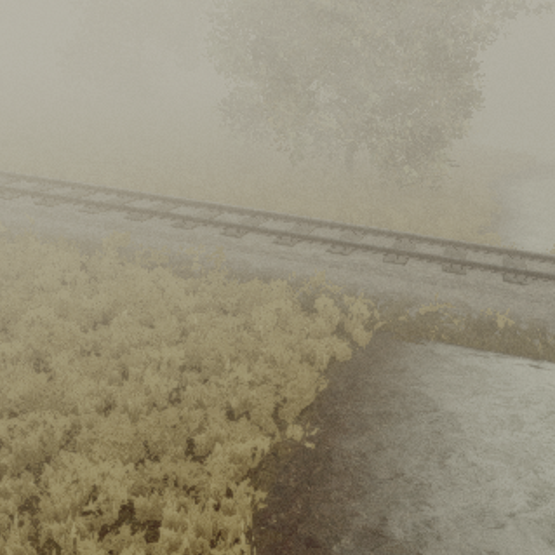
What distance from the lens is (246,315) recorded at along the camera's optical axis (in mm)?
11207

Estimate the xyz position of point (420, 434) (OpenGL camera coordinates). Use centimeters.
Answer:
(218, -240, -809)

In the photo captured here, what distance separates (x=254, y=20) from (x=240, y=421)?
20829 mm

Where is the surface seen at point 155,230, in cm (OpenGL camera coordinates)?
(-307, 110, -1479)

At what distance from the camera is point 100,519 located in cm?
589

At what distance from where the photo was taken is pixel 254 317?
1059 centimetres

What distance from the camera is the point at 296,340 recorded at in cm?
987

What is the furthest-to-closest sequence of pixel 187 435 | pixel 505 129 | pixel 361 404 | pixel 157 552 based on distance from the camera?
pixel 505 129, pixel 361 404, pixel 187 435, pixel 157 552

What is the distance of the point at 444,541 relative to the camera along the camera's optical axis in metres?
6.11

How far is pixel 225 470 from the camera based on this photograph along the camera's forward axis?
6.79 m

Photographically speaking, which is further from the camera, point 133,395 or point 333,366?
point 333,366

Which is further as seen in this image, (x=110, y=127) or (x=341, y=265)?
(x=110, y=127)

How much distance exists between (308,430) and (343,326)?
12.4 feet

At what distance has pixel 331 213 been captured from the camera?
18555 mm

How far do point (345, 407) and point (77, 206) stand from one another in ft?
36.0

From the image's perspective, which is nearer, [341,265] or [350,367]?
[350,367]

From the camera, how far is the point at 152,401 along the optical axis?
809cm

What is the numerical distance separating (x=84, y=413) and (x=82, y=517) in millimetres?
2131

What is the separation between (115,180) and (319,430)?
1671 centimetres

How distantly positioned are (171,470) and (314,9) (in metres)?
16.9

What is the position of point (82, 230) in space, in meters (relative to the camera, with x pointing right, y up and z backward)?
(-4.89, 1.08, -14.77)

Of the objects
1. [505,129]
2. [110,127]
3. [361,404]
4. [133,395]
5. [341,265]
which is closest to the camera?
[133,395]
